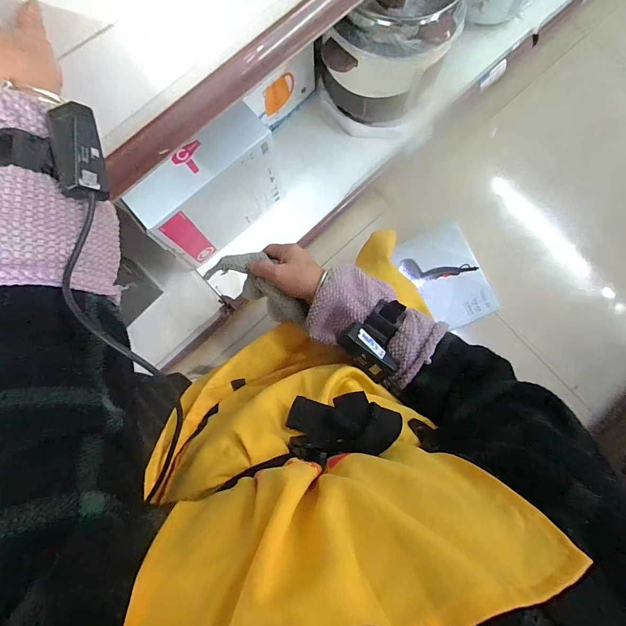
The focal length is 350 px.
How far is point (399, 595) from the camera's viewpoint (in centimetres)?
15.8

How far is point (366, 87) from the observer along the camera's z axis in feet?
2.381

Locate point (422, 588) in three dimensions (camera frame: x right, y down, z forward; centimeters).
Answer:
(5.0, 12.6, 15.8)

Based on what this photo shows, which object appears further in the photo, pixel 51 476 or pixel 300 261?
pixel 300 261

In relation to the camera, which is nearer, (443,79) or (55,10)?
(55,10)

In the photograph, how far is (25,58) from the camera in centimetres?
29.5

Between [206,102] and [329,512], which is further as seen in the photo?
[206,102]

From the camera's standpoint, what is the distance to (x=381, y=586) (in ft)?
0.530

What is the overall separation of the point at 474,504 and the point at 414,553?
5.4 cm

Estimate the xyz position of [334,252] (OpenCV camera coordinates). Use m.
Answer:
(0.058, -0.164, 0.940)

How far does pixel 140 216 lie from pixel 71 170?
28.3 cm

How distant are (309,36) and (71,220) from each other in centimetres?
35.8

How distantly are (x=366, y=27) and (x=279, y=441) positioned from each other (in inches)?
27.35

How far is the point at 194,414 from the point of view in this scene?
1.582 feet

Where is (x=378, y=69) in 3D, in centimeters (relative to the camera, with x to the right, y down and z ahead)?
(13.3, -49.2, 69.6)

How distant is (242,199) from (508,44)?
79.4 centimetres

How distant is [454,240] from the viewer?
0.862m

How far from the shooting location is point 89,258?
0.285 m

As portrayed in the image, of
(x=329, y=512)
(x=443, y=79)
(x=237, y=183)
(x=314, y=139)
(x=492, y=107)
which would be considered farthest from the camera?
(x=492, y=107)

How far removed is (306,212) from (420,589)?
0.848 metres

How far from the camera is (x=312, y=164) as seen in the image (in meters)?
0.843

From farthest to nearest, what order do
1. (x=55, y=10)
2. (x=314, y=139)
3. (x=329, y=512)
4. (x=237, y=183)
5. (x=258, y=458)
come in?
(x=314, y=139) > (x=237, y=183) > (x=55, y=10) > (x=258, y=458) > (x=329, y=512)

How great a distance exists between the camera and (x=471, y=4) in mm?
807
